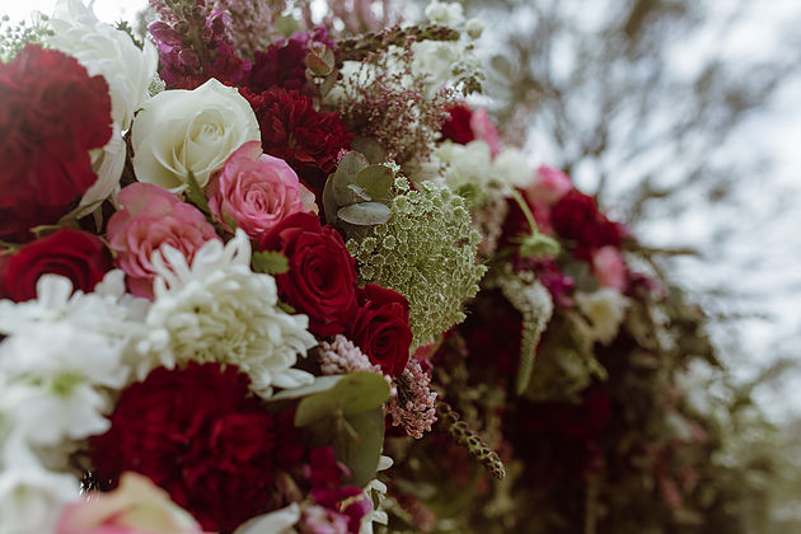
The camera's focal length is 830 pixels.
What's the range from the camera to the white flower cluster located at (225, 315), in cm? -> 32.3 cm
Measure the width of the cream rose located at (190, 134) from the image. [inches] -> 2.4 in
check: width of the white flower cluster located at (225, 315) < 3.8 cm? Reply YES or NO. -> NO
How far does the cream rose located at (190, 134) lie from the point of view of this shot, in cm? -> 38.6 cm
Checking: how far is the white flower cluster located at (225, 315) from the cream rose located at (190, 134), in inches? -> 4.2 in
